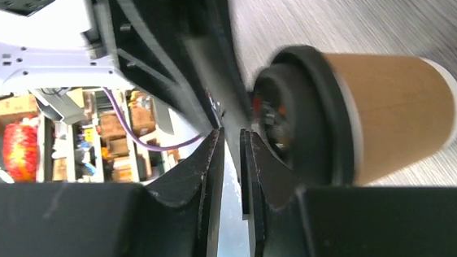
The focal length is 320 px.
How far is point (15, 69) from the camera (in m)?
0.406
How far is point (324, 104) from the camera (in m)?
0.136
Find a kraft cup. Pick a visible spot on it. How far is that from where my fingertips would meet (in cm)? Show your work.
Where the fingertips would meet: pixel (232, 136), depth ≈ 14.9 cm
Kraft cup: pixel (404, 102), depth ≈ 15.2 cm
Forward = object depth - fingertip depth = 15.2 - 14.9 = 0.3 cm
Right of the fingertips ≈ 8.2 cm
Down from the fingertips ≈ -1.6 cm
Total distance = √(forward² + right² + down²) = √(0.3² + 8.2² + (-1.6)²) = 8.4 cm
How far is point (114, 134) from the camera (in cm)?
371.0
